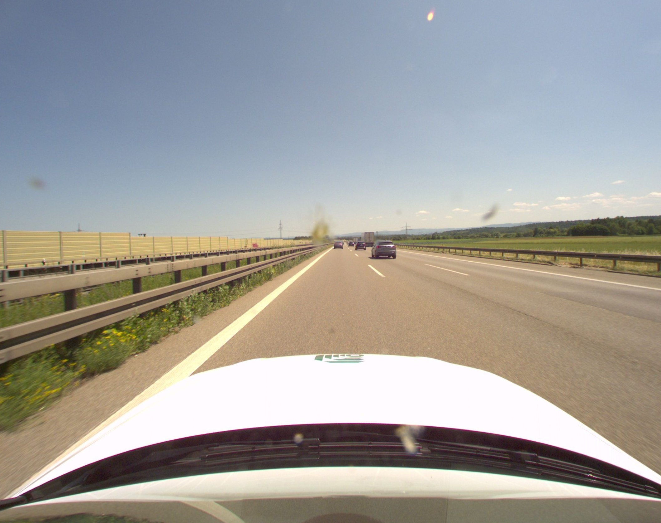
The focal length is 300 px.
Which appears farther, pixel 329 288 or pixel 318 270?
pixel 318 270

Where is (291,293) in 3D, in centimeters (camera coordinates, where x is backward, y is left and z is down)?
(-900, 114, 92)

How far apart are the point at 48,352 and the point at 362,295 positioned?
20.8 feet

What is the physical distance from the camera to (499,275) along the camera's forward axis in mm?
12765

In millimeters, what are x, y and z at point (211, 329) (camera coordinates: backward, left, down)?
(-5445, 2086, 1165)

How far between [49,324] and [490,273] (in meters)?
14.2

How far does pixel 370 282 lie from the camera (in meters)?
11.2

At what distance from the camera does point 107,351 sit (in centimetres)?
377

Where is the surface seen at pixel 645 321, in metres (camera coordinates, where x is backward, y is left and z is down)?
(-5.45, -5.69, 1.06)

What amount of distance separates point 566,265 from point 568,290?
10.7 m

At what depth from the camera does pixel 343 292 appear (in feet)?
29.6

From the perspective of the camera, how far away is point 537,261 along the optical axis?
750 inches

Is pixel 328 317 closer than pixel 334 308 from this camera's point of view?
Yes

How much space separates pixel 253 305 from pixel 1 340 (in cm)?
464

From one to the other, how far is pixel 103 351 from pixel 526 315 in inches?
278

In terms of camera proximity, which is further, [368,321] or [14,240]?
[14,240]

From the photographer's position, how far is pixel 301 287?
33.4 feet

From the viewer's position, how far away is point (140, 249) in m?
42.6

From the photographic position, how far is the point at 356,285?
34.2 ft

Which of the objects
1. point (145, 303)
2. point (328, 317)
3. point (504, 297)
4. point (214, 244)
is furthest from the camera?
point (214, 244)

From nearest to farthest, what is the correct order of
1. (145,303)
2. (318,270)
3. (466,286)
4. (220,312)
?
(145,303), (220,312), (466,286), (318,270)

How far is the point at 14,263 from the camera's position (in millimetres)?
26325

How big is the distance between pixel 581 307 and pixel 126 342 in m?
8.63
